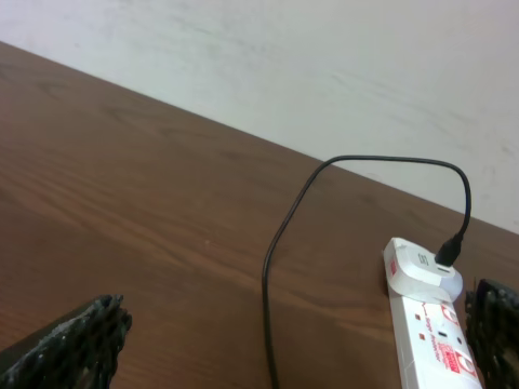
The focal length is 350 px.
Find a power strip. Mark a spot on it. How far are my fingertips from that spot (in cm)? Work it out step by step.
Where the fingertips would meet: pixel (284, 321), depth ≈ 9.5 cm
Power strip: pixel (436, 362), depth ≈ 28.1 cm
Ahead = object depth - fingertip depth = 28.1 - 9.5 = 18.6 cm
Right of the fingertips ≈ 12.2 cm
Down from the fingertips ≈ 10.2 cm
Straight-line distance = √(ahead² + right² + down²) = √(18.6² + 12.2² + 10.2²) = 24.5 cm
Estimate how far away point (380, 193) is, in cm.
57.0
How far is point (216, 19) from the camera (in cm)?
55.2
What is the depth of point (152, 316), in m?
0.27
